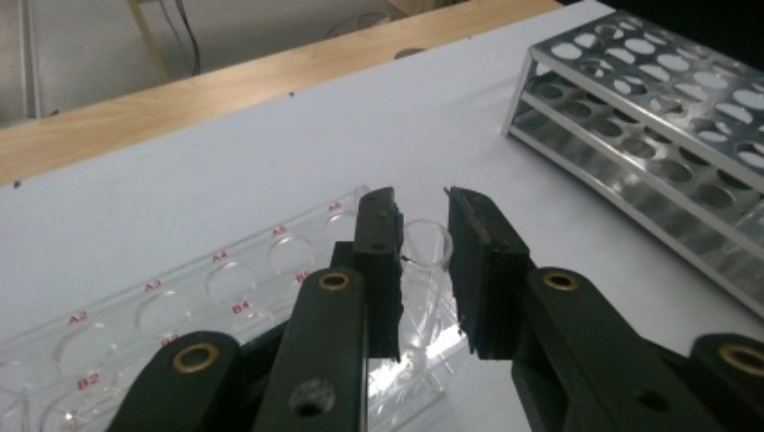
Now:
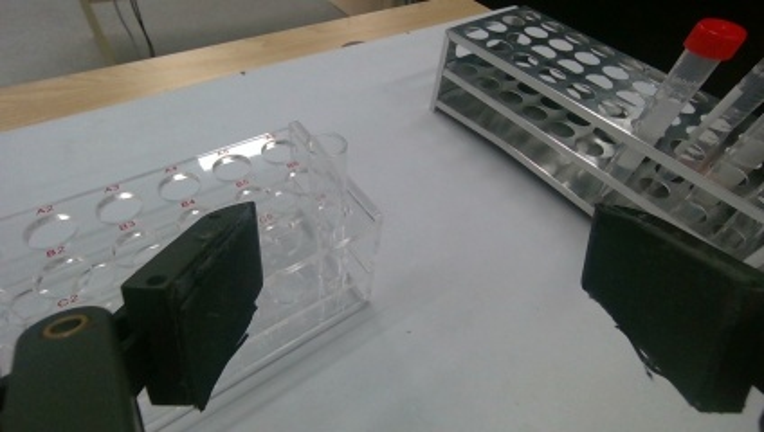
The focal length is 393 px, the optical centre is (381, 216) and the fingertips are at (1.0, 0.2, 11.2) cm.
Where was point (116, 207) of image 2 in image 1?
[158, 310]
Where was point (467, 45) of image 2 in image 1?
[555, 67]
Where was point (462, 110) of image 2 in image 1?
[539, 136]
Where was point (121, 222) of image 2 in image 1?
[163, 333]
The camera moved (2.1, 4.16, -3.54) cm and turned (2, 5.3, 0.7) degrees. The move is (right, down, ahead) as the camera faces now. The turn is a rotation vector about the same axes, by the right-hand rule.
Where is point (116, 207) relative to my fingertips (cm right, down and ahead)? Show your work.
Same point in image 1: (158, 310)
Lens distortion: small
Without the rotation = (158, 310) rotated by (-2, -5.3, -0.7) degrees = (106, 334)
Shift in y = 334 - 207 = 127 px
Pixels from centre = 334 - 216 = 118 px
Depth = (focal length * move down - pixels from centre * move ahead) / shift = (393 * 4.16 - 118 * (-3.54)) / 127 = (1634.88 - (-417.72)) / 127 = 2052.6 / 127 = 16.2 cm
Right of the camera: about -11.1 cm
Down from the camera: about -0.3 cm
Offset = (right, down, depth) - fingertips = (-11.1, -0.3, 16.2) - (1.0, 0.2, 11.2) = (-12.1, -0.5, 5.0) cm
Between the fingers? no
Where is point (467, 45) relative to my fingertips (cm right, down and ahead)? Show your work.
Same point in image 1: (555, 67)
Lens distortion: small
Without the rotation = (555, 67) rotated by (-2, -5.3, -0.7) degrees = (510, 86)
Shift in x = 510 - 467 = 43 px
Pixels from centre = 510 - 381 = 129 px
Depth = (focal length * move right - pixels from centre * move ahead) / shift = (393 * 2.1 - 129 * (-3.54)) / 43 = (825.3 - (-456.66)) / 43 = 1281.96 / 43 = 29.8 cm
Right of the camera = (x - centre x) * depth / focal length = (467 - 381) * 29.8 / 393 = 6.5 cm
Down from the camera = (y - centre y) * depth / focal length = (45 - 216) * 29.8 / 393 = -13.0 cm
Offset = (right, down, depth) - fingertips = (6.5, -13.0, 29.8) - (1.0, 0.2, 11.2) = (5.5, -13.2, 18.6) cm
Between the fingers? no
